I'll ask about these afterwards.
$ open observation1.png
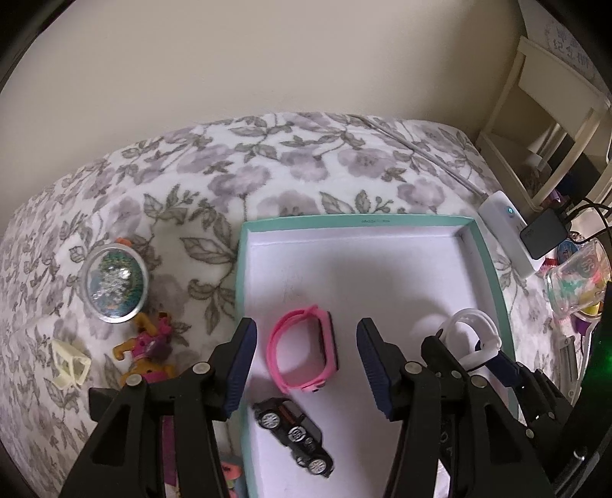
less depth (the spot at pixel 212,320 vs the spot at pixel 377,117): the spot at pixel 212,320
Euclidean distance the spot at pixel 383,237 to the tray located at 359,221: 3 centimetres
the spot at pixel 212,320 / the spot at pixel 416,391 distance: 16 centimetres
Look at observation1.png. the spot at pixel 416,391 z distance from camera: 6 centimetres
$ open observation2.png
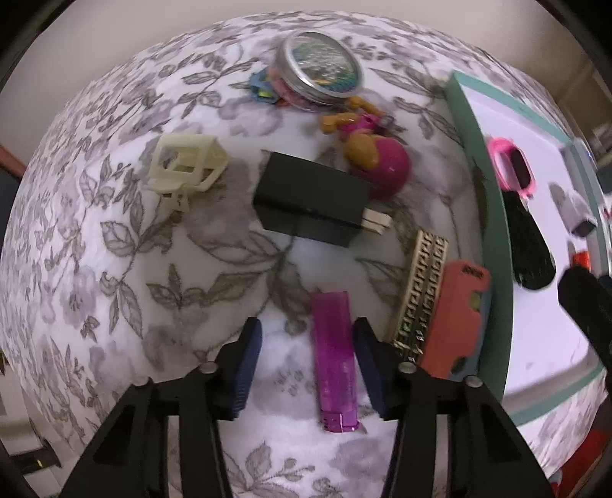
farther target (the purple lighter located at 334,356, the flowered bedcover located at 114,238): the flowered bedcover
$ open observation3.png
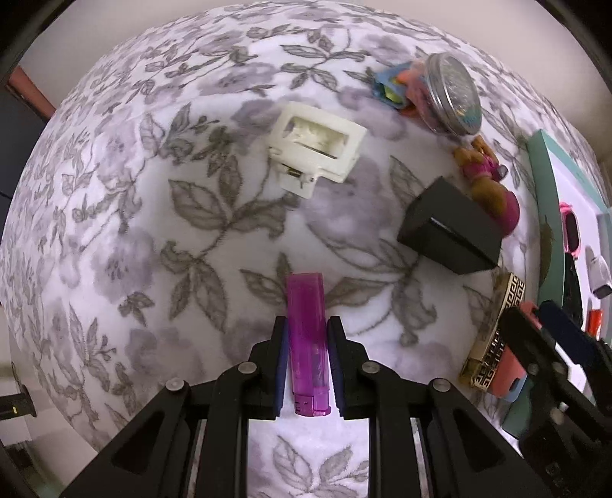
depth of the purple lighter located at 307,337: 12 centimetres
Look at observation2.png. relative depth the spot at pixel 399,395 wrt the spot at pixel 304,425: -5 centimetres
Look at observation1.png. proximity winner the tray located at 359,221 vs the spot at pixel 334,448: the spot at pixel 334,448
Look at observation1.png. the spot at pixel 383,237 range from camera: 21 centimetres
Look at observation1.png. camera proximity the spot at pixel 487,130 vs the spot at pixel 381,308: the spot at pixel 381,308
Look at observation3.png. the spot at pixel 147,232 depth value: 14 centimetres
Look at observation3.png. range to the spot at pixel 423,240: 11 centimetres
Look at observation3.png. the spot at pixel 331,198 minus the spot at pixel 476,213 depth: 4 centimetres
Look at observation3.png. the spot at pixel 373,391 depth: 7 centimetres
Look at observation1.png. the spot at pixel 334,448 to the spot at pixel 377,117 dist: 43 centimetres
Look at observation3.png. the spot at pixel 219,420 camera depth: 5 centimetres
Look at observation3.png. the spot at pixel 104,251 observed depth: 14 centimetres
